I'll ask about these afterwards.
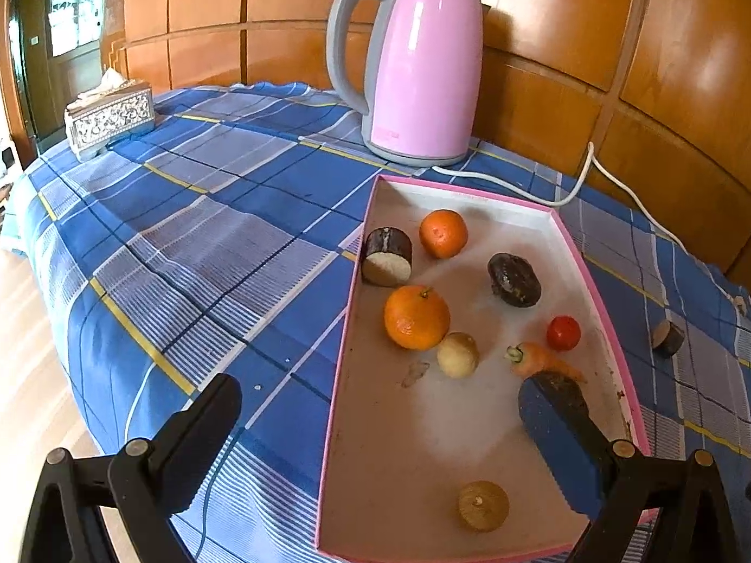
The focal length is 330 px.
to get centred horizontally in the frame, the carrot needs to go left.
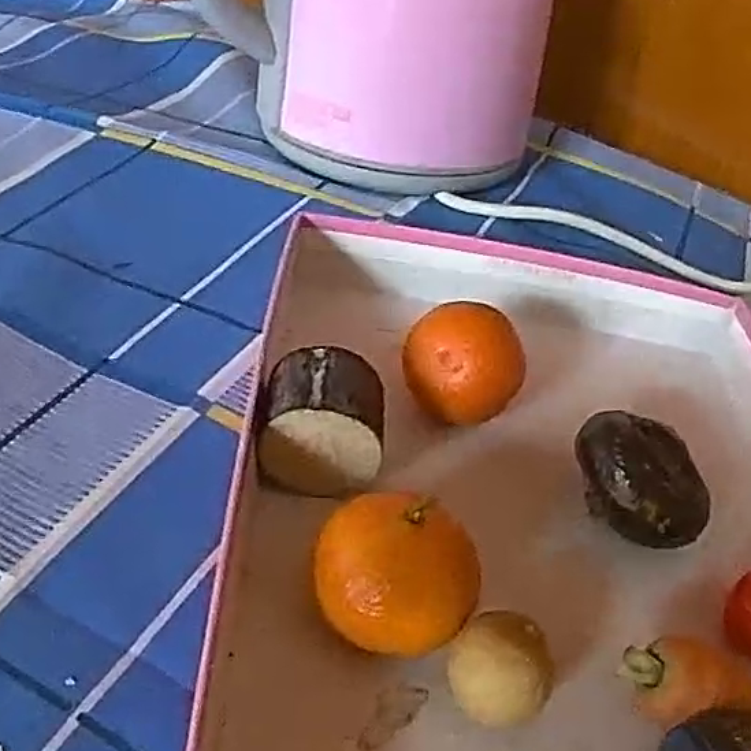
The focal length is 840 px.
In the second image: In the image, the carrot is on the right.
